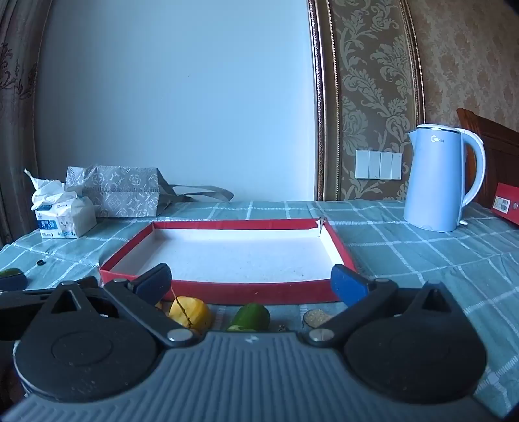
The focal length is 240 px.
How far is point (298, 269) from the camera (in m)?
0.33
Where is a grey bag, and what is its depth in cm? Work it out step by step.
Pixel: (117, 191)
Endpoints: (148, 216), (150, 167)
Apparent span = √((150 - 148)² + (216 - 167)²) = 49 px
Physical span ≈ 11.2 cm
Distance from the camera = focal length × physical span / apparent span = 240 × 11.2 / 49 = 54.9 cm
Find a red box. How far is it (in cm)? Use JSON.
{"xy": [262, 261], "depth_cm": 34.9}
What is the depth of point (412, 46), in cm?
56.7
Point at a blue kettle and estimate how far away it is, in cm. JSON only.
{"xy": [437, 198], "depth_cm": 40.8}
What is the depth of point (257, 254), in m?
0.37
